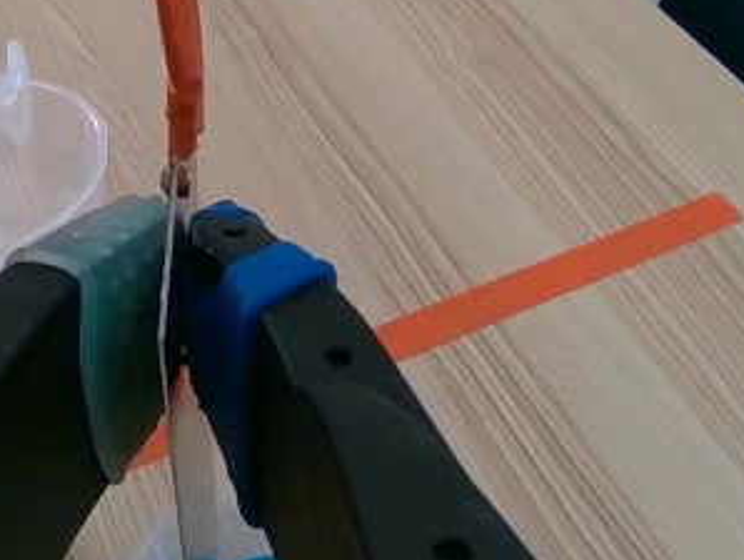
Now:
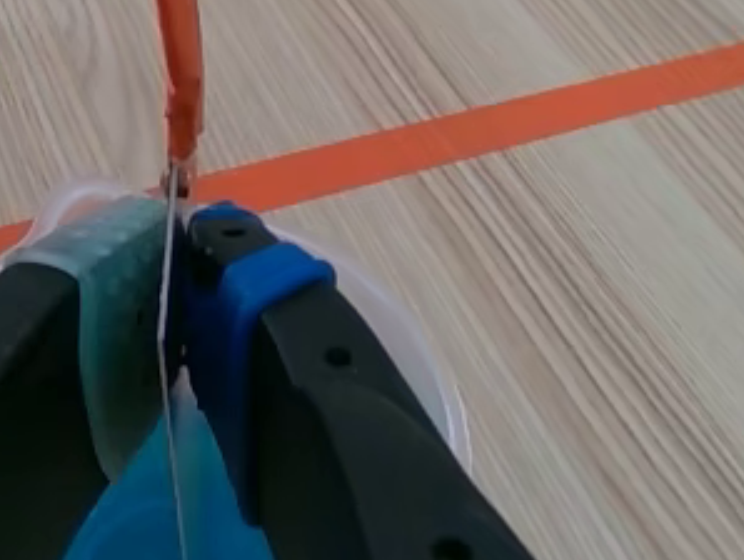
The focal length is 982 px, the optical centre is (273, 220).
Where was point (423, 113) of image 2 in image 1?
[435, 296]
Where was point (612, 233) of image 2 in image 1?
[581, 387]
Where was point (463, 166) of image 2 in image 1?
[466, 340]
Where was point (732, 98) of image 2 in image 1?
[679, 256]
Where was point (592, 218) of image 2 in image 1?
[566, 376]
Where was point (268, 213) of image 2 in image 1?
hidden
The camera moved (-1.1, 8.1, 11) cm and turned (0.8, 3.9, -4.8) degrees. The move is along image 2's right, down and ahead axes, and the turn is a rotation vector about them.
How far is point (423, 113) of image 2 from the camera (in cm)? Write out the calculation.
In image 1: (435, 296)
Lens distortion: small
Corrected for the turn = (435, 296) rotated by (-0.8, -3.9, 4.8) degrees = (360, 319)
Shift in y = 319 - 113 = 206 px
Pixels from centre = 319 - 220 = 99 px
Depth = (focal length · move down - pixels from centre · move ahead) / shift = (982 · 8.1 - 99 · 11) / 206 = (7954.2 - 1089) / 206 = 6865.2 / 206 = 33.3 cm
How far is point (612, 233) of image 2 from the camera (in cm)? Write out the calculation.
In image 1: (581, 387)
Lens distortion: small
Corrected for the turn = (581, 387) rotated by (-0.8, -3.9, 4.8) degrees = (495, 420)
Shift in y = 420 - 233 = 187 px
Pixels from centre = 420 - 220 = 200 px
Depth = (focal length · move down - pixels from centre · move ahead) / shift = (982 · 8.1 - 200 · 11) / 187 = (7954.2 - 2200) / 187 = 5754.2 / 187 = 30.8 cm
